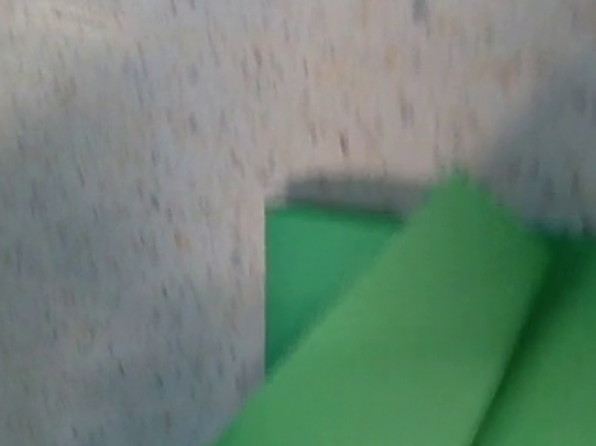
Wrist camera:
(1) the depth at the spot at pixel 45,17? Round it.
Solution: 10 inches
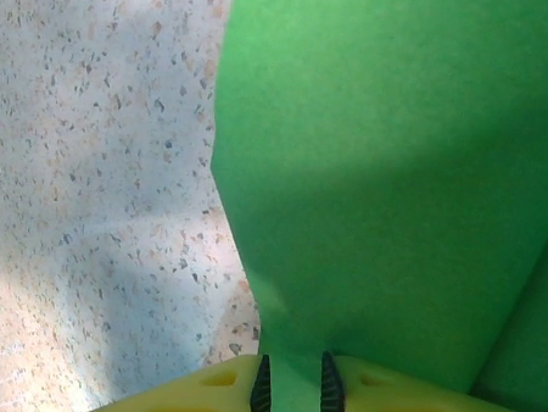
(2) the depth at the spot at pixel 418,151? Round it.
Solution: 3 inches
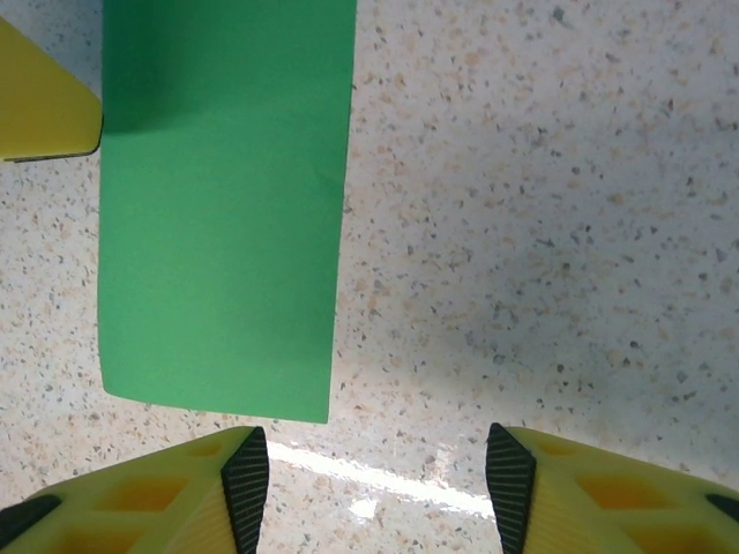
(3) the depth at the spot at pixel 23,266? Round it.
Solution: 8 inches
